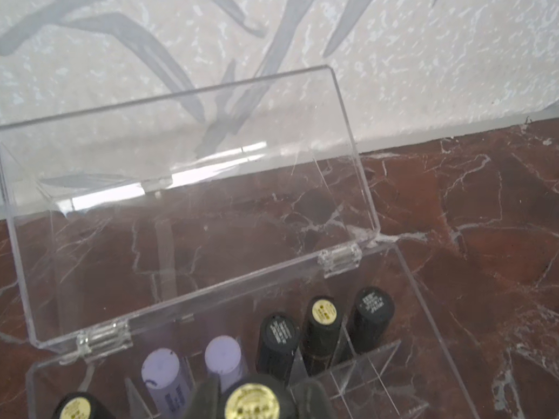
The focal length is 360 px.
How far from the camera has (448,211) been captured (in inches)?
13.89

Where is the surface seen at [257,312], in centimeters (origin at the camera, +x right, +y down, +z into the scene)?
(-1.2, 4.9, 18.8)

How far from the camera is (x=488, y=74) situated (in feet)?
1.465

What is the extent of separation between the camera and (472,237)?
0.335 meters

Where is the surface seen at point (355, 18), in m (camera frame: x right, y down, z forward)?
(0.071, -0.171, 0.345)

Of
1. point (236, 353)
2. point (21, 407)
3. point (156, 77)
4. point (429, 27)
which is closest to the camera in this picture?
point (236, 353)

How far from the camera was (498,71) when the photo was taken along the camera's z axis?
0.449m

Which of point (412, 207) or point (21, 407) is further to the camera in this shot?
point (412, 207)

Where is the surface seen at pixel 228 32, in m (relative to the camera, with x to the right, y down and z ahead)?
(-0.046, -0.148, 0.314)

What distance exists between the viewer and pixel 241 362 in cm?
17.6

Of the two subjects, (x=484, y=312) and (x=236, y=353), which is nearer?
(x=236, y=353)

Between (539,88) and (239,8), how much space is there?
0.418 meters

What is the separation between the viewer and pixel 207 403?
80mm

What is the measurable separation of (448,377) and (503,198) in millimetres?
193

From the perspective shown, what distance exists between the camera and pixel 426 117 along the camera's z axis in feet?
1.517

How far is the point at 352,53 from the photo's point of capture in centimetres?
36.9

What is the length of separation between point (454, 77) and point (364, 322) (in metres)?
0.350

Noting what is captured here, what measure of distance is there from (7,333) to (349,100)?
0.371 meters

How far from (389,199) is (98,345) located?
11.12 inches

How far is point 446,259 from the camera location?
317mm

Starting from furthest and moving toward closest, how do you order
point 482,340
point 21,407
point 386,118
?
point 386,118 → point 482,340 → point 21,407

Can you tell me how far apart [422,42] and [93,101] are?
0.335m

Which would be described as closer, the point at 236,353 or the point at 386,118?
the point at 236,353
